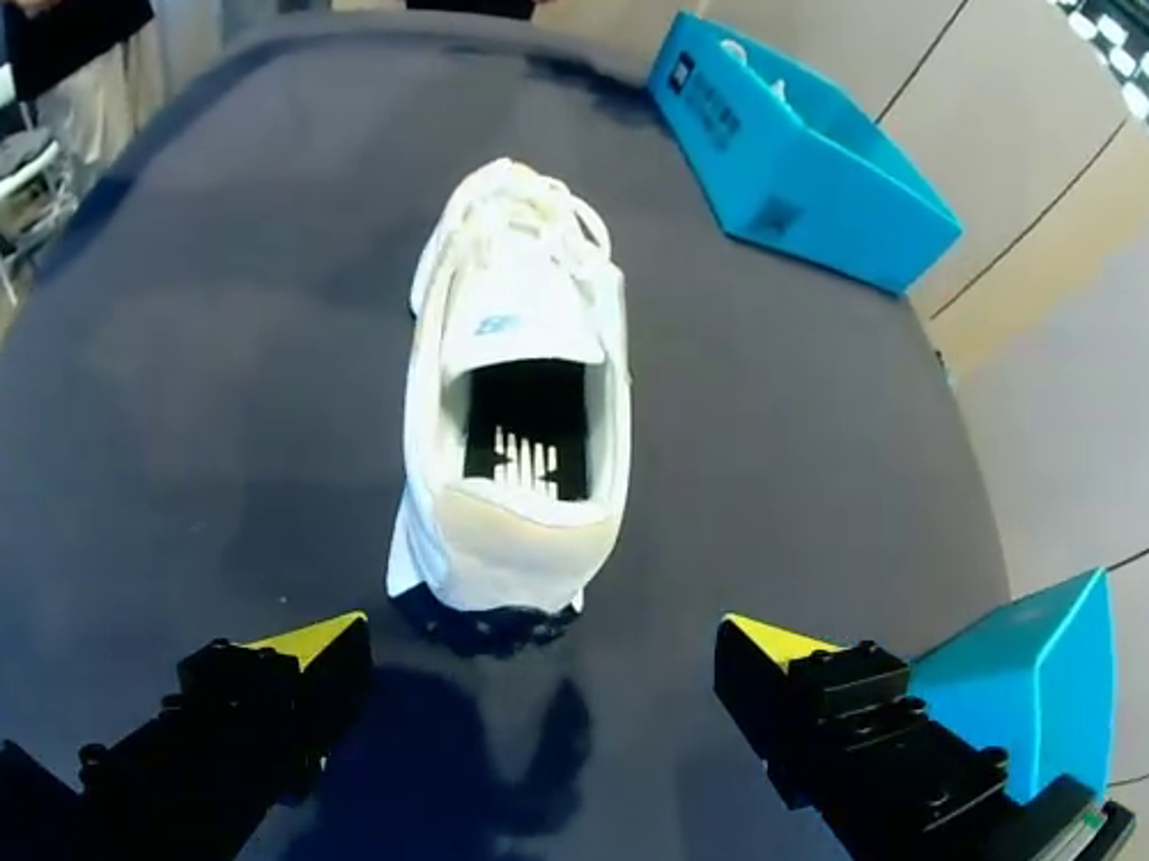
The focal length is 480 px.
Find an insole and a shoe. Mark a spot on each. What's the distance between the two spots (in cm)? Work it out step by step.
Insole: at (527, 446), depth ~ 22.5 cm
Shoe: at (497, 306), depth ~ 18.1 cm
Difference in the image plane ~ 5.5 cm
Depth difference = 22.5 - 18.1 = 4.4 cm
Straight-line distance = sqrt(difference in the image plane**2 + depth difference**2) = sqrt(5.5**2 + 4.4**2) = 7.0 cm
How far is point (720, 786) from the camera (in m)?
0.207
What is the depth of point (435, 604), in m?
0.218
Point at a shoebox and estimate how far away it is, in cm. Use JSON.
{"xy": [803, 180], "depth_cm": 34.4}
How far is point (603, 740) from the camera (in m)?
0.208
